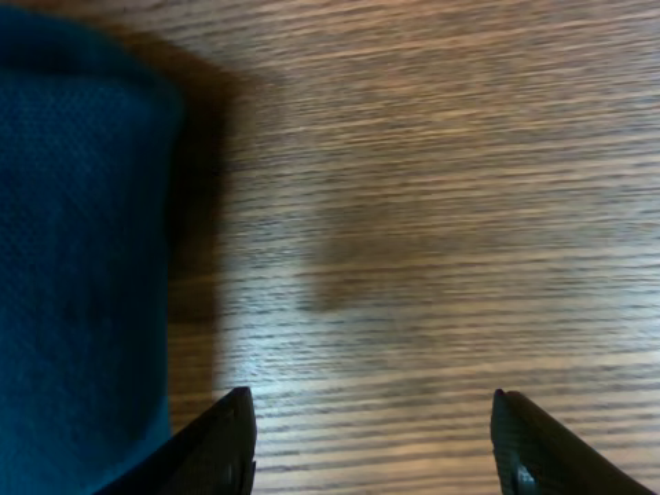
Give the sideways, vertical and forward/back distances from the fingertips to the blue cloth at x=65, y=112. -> It needs 2.2 inches to the left, 2.4 inches up and 0.4 inches forward.
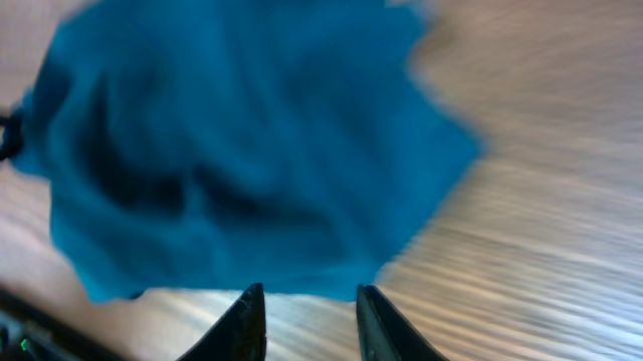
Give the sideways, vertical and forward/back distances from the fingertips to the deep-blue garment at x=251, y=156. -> It needs 1.5 inches to the left, 0.3 inches up and 3.8 inches forward.
